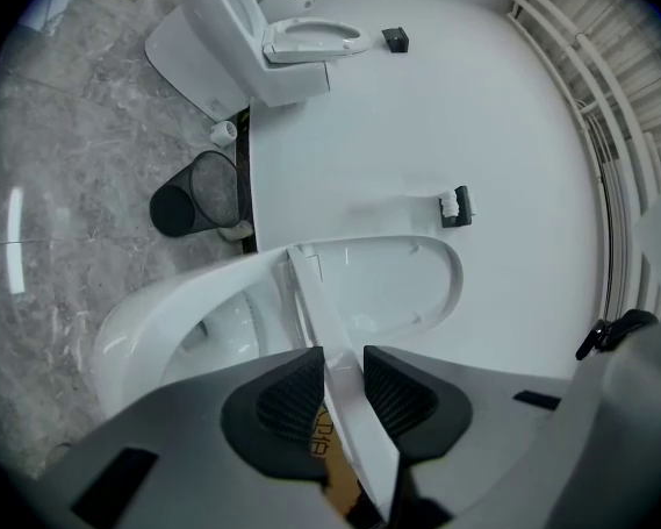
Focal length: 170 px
The camera is separated from pixel [285, 109] by 780mm.
The vector from pixel [266, 179] to pixel [423, 124] has a length of 843mm.
Pixel [392, 197] lies at roughly 730mm from the camera.
The photo places pixel [464, 179] at a depth of 651mm.
A string stretched from pixel [307, 162] to pixel [392, 197] would measure 444mm.
